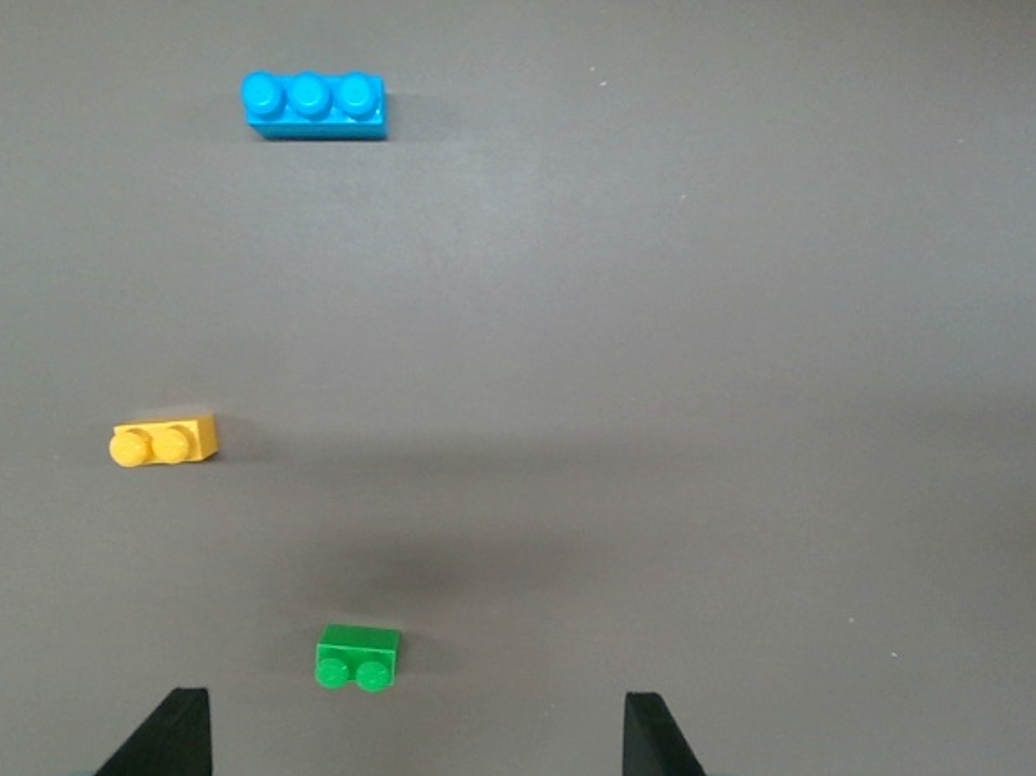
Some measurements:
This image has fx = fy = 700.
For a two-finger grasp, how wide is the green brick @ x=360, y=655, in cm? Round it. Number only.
6
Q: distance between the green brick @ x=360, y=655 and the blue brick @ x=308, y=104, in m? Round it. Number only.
0.41
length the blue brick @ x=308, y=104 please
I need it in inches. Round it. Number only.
4
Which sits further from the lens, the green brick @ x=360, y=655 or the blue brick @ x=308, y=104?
green brick
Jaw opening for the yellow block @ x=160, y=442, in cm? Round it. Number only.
3
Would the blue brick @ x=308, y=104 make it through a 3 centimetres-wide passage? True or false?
False
